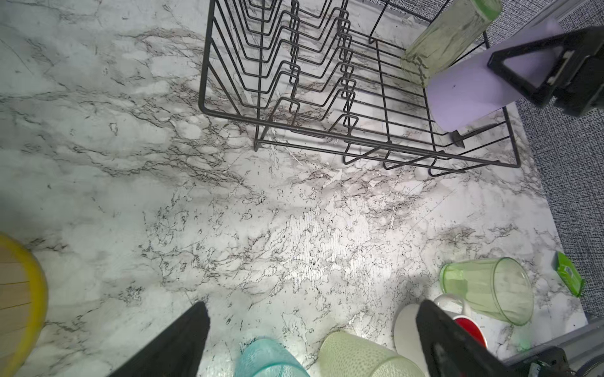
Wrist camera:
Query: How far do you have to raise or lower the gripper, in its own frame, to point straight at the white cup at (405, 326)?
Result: 0.206 m down
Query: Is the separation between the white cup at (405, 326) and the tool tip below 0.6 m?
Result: Yes
